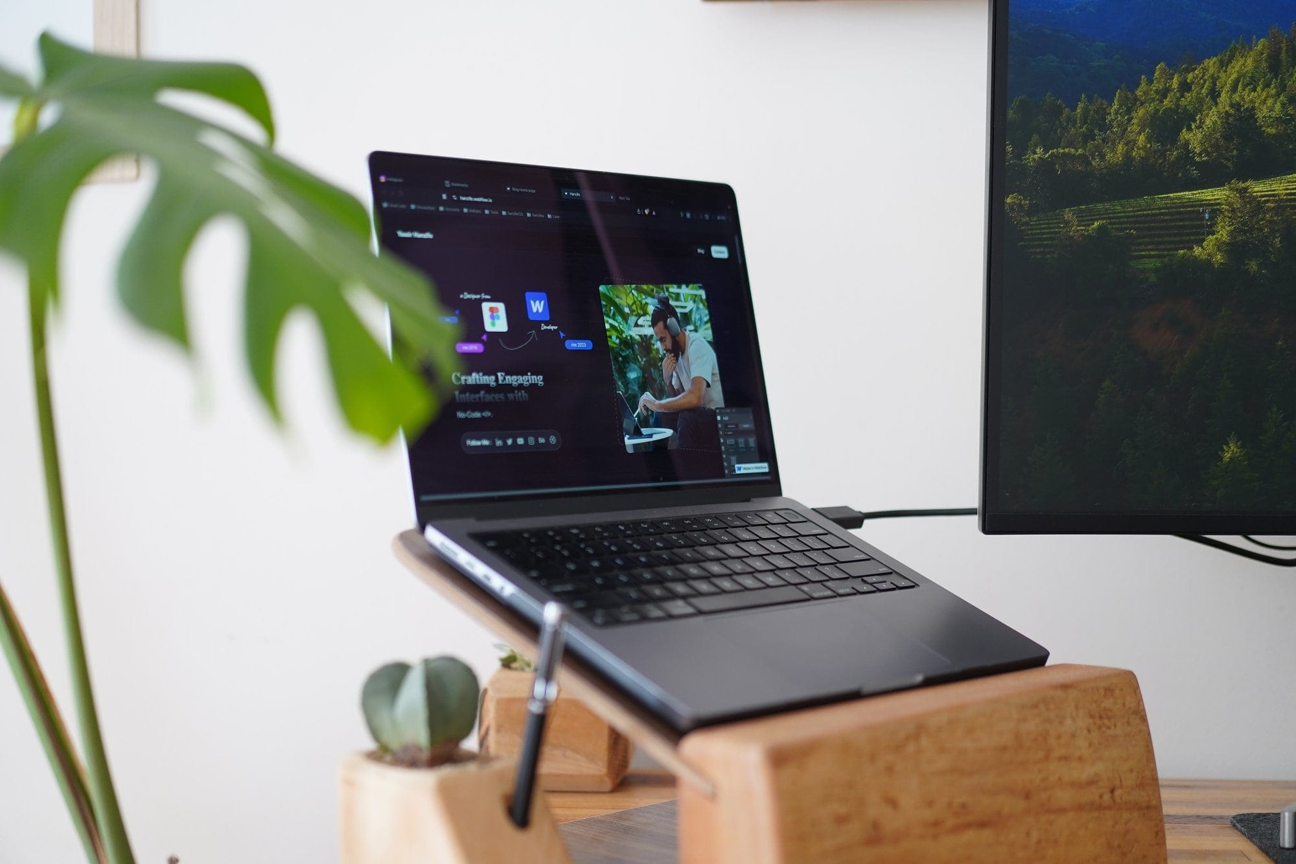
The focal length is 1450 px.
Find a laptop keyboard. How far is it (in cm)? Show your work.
Location: (689, 564)
Opposite edges: (475, 537), (911, 584)
Apparent size = sqrt((911 - 475)^2 + (584 - 537)^2) = 439 px
Real size ≈ 24.6 cm
Depth = focal length * real size / apparent size = 1450 * 24.6 / 439 = 81.3 cm
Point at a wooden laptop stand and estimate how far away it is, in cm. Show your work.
Location: (891, 764)
Opposite edges: (399, 557), (1156, 805)
Apparent size = sqrt((1156 - 399)^2 + (805 - 557)^2) = 797 px
Real size ≈ 37.9 cm
Depth = focal length * real size / apparent size = 1450 * 37.9 / 797 = 69.0 cm
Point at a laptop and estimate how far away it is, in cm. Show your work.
Location: (644, 515)
Opposite edges: (380, 152), (841, 697)
Apparent size = sqrt((841 - 380)^2 + (697 - 152)^2) = 714 px
Real size ≈ 43.8 cm
Depth = focal length * real size / apparent size = 1450 * 43.8 / 714 = 88.9 cm
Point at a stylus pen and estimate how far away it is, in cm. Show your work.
Location: (538, 711)
Opposite edges: (517, 825), (558, 605)
Apparent size = sqrt((558 - 517)^2 + (825 - 605)^2) = 224 px
Real size ≈ 10.3 cm
Depth = focal length * real size / apparent size = 1450 * 10.3 / 224 = 66.7 cm
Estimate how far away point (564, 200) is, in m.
0.948
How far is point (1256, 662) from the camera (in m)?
1.212
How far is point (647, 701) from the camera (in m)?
0.676
